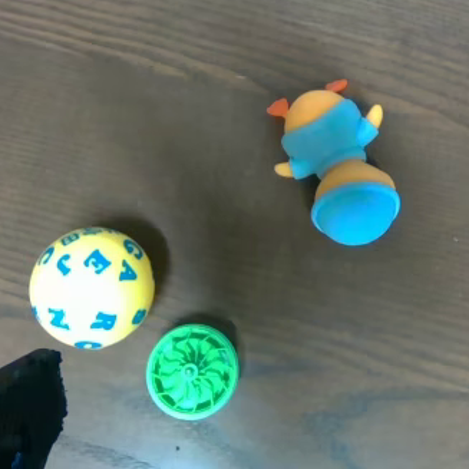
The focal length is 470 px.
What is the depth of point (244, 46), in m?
0.353
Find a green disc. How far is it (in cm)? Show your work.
Pixel: (194, 370)
Endpoints: (192, 324), (192, 419)
Size in pixels = 419 − 324 = 95 px
Real size ≈ 5.1 cm
Depth = focal length × real size ÷ size in pixels = 470 × 5.1 ÷ 95 = 25.2 cm
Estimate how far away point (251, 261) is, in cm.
30.6
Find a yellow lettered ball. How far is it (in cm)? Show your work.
Pixel: (92, 280)
Endpoints: (65, 341), (119, 232)
Size in pixels = √((119 − 65)² + (341 − 232)²) = 122 px
Real size ≈ 6.2 cm
Depth = focal length × real size ÷ size in pixels = 470 × 6.2 ÷ 122 = 23.9 cm
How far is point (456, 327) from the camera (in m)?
0.303
